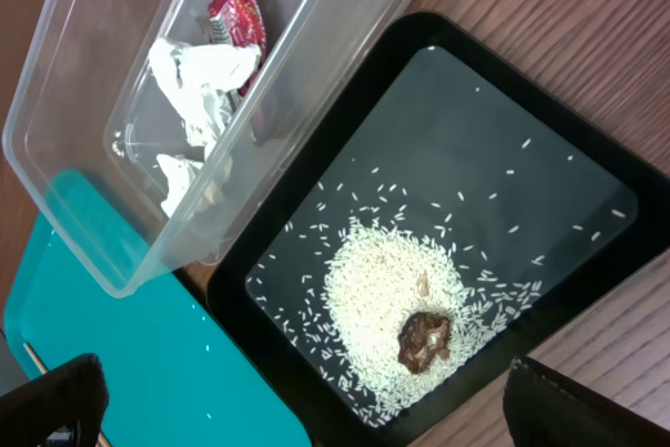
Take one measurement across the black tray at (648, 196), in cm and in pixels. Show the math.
Actual size ~ 29.3 cm
Edges: (314, 434), (555, 100)
Apparent size = sqrt((555 - 314)**2 + (434 - 100)**2) = 412 px
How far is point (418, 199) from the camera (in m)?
0.29
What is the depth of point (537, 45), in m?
0.24
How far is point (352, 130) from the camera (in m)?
0.31
